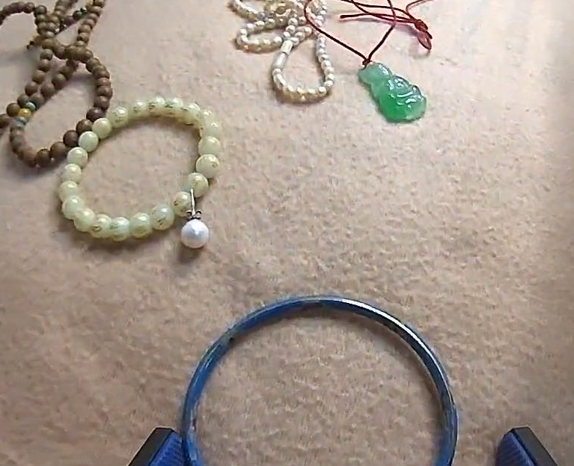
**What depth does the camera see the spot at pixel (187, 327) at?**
12.5 cm

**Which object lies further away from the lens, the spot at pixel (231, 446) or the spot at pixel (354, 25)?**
The spot at pixel (354, 25)

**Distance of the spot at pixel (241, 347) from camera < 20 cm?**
Yes

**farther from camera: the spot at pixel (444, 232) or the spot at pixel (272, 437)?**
The spot at pixel (444, 232)

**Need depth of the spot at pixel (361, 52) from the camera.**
17.8 cm

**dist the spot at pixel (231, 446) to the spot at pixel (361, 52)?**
15.3 cm

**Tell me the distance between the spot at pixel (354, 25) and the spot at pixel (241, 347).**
14.6 cm

